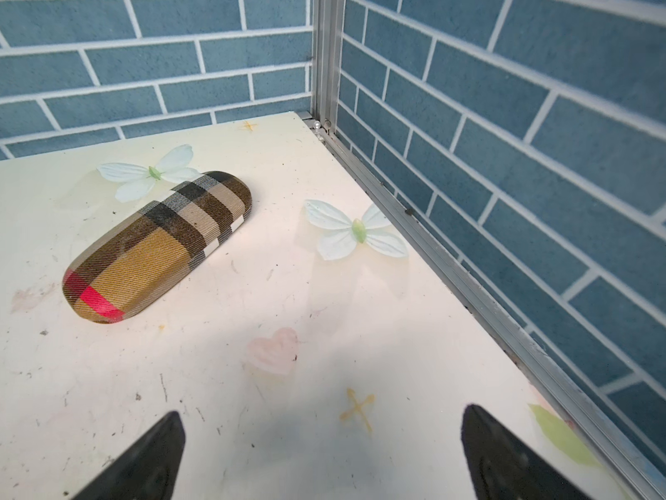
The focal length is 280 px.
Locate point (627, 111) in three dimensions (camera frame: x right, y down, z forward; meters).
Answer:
(0.174, -0.077, 0.178)

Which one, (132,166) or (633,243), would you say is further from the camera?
(132,166)

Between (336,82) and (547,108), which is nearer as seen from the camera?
(547,108)

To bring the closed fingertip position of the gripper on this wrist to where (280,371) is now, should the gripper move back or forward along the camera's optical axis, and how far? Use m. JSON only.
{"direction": "forward", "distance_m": 0.097}

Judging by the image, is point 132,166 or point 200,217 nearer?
point 200,217

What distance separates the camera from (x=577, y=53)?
0.626 ft

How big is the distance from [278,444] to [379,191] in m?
0.314

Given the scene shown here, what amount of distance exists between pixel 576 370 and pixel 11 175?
59.0cm

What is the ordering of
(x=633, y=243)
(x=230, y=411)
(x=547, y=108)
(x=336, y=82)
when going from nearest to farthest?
(x=230, y=411), (x=633, y=243), (x=547, y=108), (x=336, y=82)

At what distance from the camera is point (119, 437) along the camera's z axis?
155 mm

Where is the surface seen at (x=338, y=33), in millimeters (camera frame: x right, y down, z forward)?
(7, -284, 405)

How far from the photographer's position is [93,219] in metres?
0.264

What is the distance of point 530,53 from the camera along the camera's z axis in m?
0.214

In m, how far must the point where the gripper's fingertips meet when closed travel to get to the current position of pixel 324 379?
0.101

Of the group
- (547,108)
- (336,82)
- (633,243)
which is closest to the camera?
(633,243)

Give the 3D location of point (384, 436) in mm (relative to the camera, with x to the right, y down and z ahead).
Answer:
(32, 107, 171)

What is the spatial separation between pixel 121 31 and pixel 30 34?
82mm

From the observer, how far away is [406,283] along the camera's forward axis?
24.8 cm

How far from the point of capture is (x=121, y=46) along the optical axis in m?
0.322

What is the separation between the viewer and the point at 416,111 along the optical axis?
325mm

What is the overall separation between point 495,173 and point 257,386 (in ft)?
0.851

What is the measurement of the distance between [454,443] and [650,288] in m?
0.158

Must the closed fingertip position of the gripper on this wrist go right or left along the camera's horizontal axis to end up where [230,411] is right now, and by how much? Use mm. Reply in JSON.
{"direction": "left", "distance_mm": 59}

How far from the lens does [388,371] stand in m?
0.197

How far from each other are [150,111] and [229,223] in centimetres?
25.4

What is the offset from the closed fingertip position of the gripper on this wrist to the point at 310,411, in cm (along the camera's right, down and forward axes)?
(-0.9, 4.3, 8.3)

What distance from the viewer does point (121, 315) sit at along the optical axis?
18.9 cm
